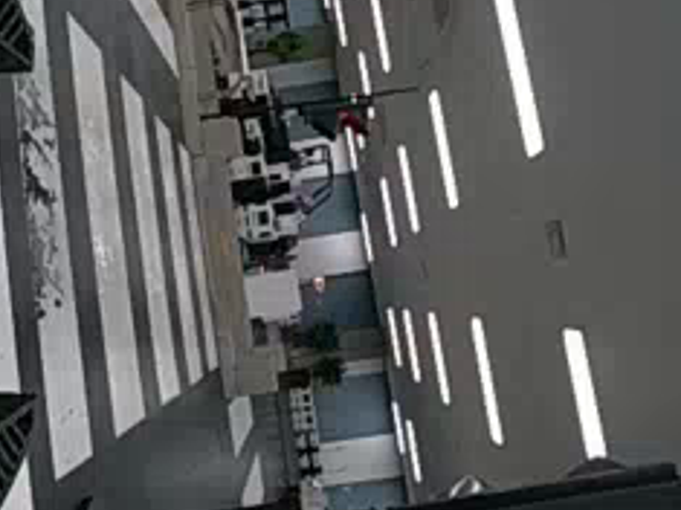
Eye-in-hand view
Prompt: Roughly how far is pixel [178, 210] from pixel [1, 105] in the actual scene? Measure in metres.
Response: About 3.20m.

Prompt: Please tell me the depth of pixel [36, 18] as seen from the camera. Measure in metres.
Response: Approximately 2.70m.

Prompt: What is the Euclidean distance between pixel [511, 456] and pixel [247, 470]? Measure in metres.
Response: Just about 2.93m.

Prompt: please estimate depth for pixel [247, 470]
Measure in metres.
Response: About 7.27m from the camera.

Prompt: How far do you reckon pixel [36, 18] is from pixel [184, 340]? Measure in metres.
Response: Approximately 2.78m.

